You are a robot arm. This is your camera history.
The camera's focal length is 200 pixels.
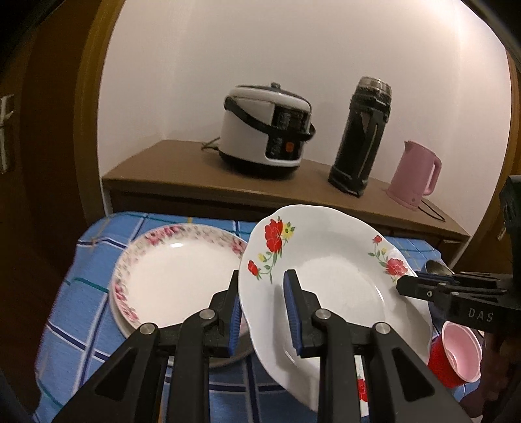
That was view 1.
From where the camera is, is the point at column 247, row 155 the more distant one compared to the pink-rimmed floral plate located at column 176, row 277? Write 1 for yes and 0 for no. 1
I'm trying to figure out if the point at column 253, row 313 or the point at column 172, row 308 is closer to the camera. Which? It looks like the point at column 253, row 313 is nearer.
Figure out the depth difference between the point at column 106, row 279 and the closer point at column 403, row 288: My estimate is 4.0 centimeters.
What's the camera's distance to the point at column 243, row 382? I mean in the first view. Maybe 13.9 centimeters.
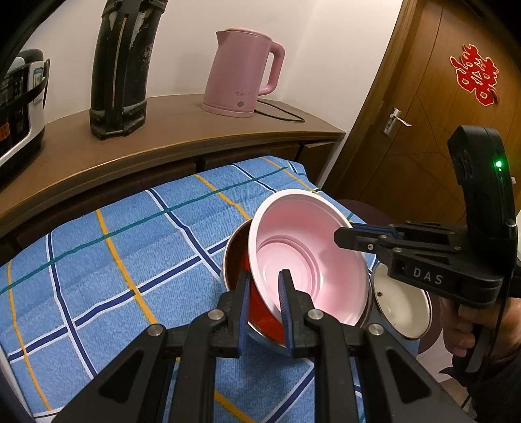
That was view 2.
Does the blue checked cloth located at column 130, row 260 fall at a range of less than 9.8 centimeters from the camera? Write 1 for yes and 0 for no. 0
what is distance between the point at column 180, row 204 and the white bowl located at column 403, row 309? About 32.7 centimeters, straight-line.
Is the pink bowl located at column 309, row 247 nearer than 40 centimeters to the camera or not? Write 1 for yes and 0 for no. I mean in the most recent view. 1
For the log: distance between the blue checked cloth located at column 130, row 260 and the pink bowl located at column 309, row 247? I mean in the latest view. About 17.8 centimeters, straight-line.
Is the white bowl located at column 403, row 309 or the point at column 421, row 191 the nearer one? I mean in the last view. The white bowl located at column 403, row 309, by the look of it.
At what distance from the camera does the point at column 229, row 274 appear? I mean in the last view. Maybe 12.9 centimeters.
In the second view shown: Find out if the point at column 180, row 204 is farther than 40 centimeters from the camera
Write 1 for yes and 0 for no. 0
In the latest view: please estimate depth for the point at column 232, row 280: That's 12.7 centimeters.
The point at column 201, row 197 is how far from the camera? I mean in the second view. It's roughly 26.0 centimeters from the lens.
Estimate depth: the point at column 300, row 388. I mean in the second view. Roughly 12.7 centimeters from the viewpoint.
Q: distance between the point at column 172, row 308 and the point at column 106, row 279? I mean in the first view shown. Estimated: 9.7 centimeters.
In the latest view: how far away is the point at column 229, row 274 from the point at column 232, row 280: Close to 0.5 centimeters.
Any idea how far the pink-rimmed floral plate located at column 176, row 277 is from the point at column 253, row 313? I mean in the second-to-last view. About 16.6 centimeters apart.
